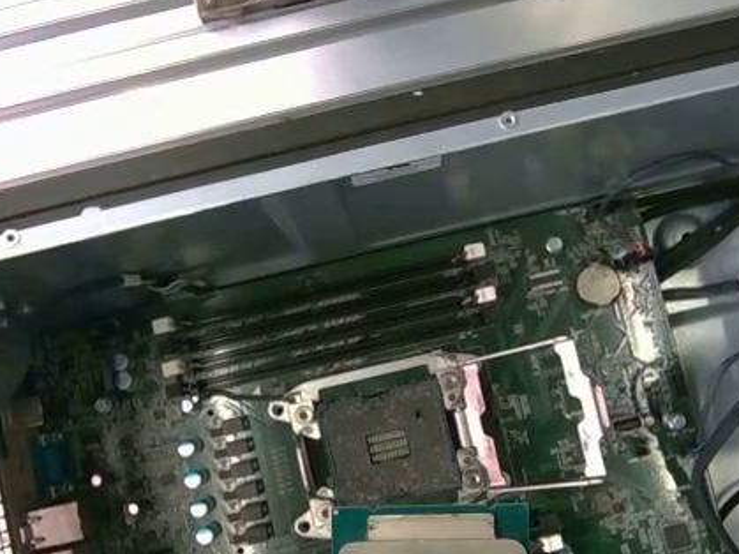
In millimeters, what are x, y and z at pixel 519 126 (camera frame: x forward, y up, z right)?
(191, 40, 41)

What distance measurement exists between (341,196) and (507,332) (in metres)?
0.124

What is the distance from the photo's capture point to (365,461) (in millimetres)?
321

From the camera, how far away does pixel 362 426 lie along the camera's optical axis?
12.75 inches

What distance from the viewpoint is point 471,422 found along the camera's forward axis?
12.39 inches

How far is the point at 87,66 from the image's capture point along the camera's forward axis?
1.270 feet

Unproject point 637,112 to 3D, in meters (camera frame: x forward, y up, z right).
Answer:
(0.198, 0.046, 0.075)

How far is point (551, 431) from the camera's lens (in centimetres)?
32.1

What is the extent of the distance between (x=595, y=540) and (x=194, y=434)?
0.194 metres

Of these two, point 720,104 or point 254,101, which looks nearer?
point 720,104

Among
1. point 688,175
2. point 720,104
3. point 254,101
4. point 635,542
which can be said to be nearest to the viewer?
point 720,104

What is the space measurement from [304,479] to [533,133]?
197mm

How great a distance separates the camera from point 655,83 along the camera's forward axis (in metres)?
0.191

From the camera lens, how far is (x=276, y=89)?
1.245 ft

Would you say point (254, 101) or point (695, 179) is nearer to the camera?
point (695, 179)

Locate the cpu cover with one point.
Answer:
(582, 408)

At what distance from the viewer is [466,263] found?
0.326 meters
